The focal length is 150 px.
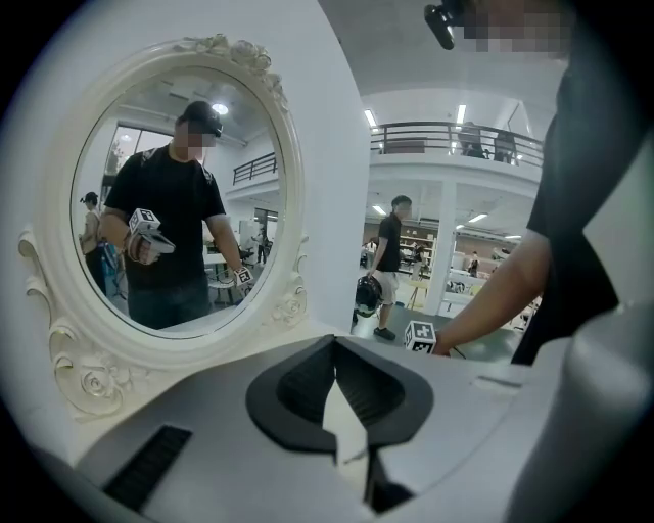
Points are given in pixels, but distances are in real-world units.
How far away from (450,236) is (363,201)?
214.8 centimetres

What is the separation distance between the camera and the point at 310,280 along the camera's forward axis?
0.561 m

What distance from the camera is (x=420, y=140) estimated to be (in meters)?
2.415

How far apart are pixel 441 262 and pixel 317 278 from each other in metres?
2.594

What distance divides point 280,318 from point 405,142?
3.814 metres

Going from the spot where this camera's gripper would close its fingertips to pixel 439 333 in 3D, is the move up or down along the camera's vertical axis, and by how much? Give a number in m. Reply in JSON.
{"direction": "down", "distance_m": 0.143}

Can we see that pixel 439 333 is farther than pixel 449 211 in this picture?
No

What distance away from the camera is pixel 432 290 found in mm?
2416

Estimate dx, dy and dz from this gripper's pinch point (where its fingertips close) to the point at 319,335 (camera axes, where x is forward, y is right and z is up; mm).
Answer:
(389, -46, -203)

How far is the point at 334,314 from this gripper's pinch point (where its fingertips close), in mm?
762

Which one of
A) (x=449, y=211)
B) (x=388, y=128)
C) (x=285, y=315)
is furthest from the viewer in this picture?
(x=388, y=128)

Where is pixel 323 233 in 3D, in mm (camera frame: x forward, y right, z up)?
(602, -28, 110)

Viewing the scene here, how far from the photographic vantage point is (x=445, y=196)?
219.6cm

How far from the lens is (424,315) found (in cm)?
249.0

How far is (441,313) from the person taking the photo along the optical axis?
8.234ft

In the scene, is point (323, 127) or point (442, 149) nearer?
point (323, 127)

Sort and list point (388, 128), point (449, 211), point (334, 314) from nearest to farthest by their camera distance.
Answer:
point (334, 314) → point (449, 211) → point (388, 128)

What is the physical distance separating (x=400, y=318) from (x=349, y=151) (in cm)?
252.3

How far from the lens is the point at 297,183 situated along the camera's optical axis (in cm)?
40.8

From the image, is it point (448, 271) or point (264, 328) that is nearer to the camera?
point (264, 328)

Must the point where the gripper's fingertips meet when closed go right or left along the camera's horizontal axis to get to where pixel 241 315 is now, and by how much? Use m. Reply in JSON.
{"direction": "left", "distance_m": 0.234}

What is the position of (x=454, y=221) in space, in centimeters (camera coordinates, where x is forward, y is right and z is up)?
(215.0, 208.5, 67.6)

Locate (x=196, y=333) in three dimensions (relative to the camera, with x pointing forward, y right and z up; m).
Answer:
(0.255, -0.292, -0.158)

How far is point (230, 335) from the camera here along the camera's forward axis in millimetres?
300

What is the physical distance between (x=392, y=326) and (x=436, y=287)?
1.074 meters

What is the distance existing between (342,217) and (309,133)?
0.408 meters

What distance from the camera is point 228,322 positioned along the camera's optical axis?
0.322 m
